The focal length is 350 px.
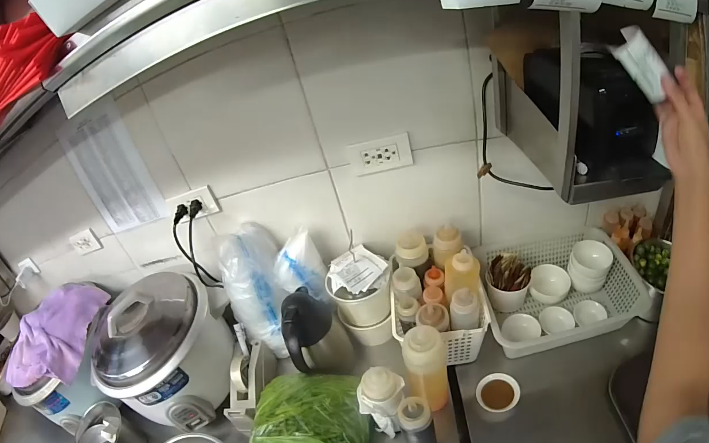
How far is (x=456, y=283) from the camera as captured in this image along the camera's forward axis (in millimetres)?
635

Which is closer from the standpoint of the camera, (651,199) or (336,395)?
(336,395)

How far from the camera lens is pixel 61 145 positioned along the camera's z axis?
60.1 cm

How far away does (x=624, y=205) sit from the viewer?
75.4cm

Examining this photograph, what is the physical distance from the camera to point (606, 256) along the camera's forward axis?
26.73 inches

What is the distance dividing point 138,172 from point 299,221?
39.5 centimetres

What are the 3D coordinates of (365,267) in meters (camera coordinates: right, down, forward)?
(0.022, 0.089, 0.687)

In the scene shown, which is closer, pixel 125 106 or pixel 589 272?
pixel 125 106

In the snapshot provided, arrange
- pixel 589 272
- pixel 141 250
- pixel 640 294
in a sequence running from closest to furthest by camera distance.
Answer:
pixel 640 294, pixel 589 272, pixel 141 250

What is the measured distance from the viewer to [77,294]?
2.261 ft

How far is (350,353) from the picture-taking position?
735mm

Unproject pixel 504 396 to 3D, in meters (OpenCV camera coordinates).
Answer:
(0.292, 0.336, 0.581)

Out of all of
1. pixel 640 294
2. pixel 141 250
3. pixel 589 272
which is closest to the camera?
pixel 640 294

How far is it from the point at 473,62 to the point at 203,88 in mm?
496

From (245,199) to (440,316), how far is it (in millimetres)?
469

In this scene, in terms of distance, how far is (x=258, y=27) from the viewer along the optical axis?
0.517m

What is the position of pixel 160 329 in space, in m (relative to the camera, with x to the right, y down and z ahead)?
(-0.419, 0.218, 0.645)

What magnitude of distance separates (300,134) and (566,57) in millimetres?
484

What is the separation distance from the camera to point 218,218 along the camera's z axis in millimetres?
769

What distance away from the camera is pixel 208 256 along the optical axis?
2.665 feet

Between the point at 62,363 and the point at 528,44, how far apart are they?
1126 millimetres

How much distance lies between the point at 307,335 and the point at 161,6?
584 millimetres

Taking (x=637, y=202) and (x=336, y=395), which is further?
(x=637, y=202)
